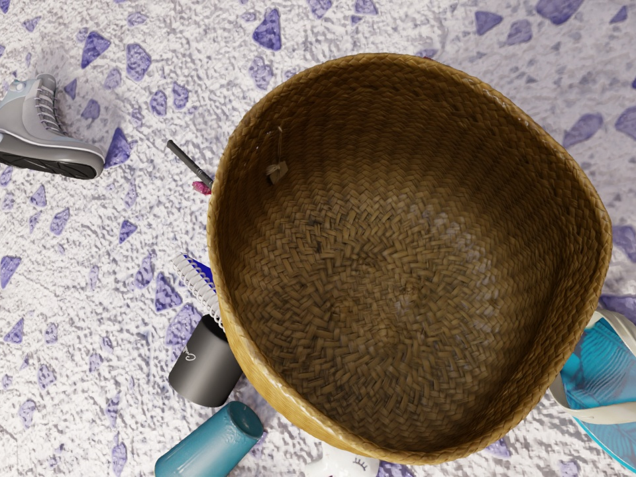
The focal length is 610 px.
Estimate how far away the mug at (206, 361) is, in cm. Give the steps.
Endpoints: (221, 328), (181, 396)
Physical span ~ 10.0 cm
Span in pixels = sqrt((221 - 181)**2 + (396 - 328)**2) = 79 px
Depth = focal length * physical span / span in pixels = 610 * 10.0 / 79 = 77.2 cm
